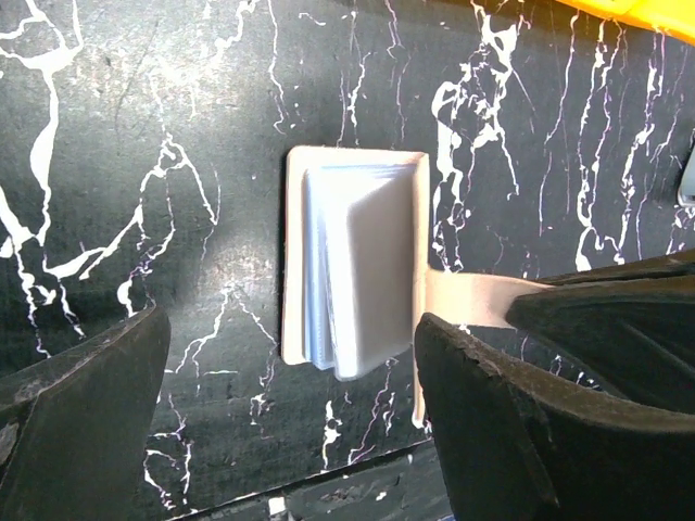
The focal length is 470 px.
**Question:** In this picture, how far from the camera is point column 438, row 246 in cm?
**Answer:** 27.6 cm

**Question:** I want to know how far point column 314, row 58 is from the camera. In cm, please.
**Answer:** 21.0 cm

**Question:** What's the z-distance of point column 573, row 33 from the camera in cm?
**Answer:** 30.3 cm

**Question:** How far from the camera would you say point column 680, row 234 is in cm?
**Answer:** 43.2 cm

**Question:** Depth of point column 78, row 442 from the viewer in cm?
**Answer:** 8.4 cm

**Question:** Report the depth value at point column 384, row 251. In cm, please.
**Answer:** 24.0 cm

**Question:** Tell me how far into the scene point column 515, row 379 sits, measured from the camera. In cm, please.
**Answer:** 9.4 cm

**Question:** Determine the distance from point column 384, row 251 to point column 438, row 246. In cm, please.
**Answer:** 4.9 cm

